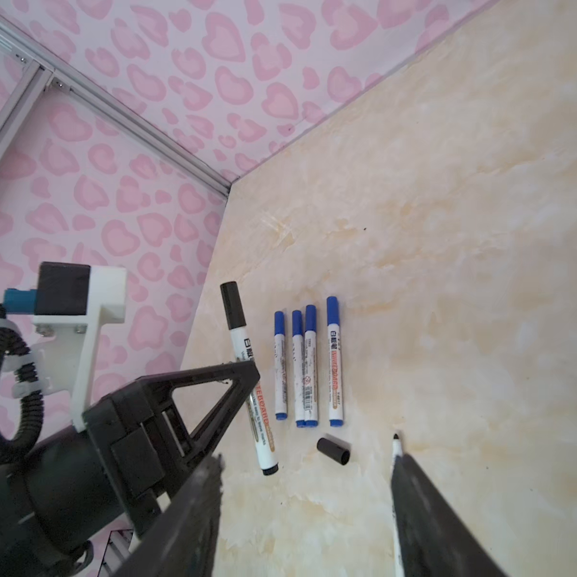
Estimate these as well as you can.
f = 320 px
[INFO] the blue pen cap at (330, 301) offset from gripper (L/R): right by 4 centimeters
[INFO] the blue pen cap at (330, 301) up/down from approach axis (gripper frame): down by 10 centimeters
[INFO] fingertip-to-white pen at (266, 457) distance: 15 centimeters
